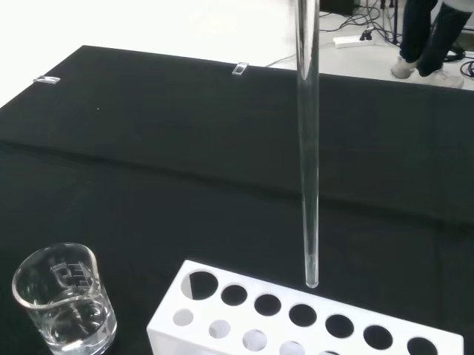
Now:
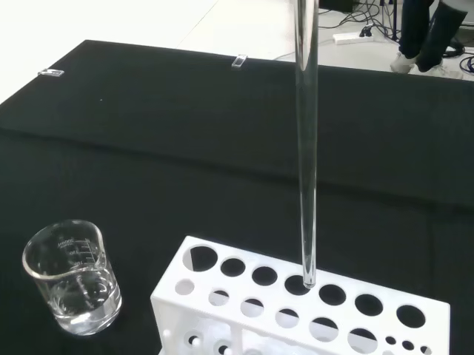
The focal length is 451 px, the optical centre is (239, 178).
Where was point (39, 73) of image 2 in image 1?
[35, 80]
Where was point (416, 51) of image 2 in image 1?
[417, 55]
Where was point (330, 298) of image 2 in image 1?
[337, 330]
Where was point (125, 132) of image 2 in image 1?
[122, 143]
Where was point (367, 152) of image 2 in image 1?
[372, 166]
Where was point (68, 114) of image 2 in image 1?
[64, 124]
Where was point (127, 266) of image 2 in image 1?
[123, 287]
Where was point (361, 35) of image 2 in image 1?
[361, 39]
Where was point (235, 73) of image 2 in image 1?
[236, 82]
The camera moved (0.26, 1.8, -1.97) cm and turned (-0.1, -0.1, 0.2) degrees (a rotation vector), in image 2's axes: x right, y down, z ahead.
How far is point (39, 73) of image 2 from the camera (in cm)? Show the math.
Match in image 1: (35, 80)
Lens distortion: small
Without the rotation = (35, 80) rotated by (0.1, 0.1, -0.2) degrees = (36, 80)
Parallax in y = 80 - 73 = 7 px, too small to triangulate
Depth by eye ≈ 87.1 cm
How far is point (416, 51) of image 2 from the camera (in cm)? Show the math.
Match in image 1: (417, 55)
Lens distortion: small
Without the rotation = (417, 55) rotated by (0.1, 0.1, -0.2) degrees = (418, 53)
Parallax in x = 418 - 416 = 2 px, too small to triangulate
Depth by eye ≈ 231.5 cm
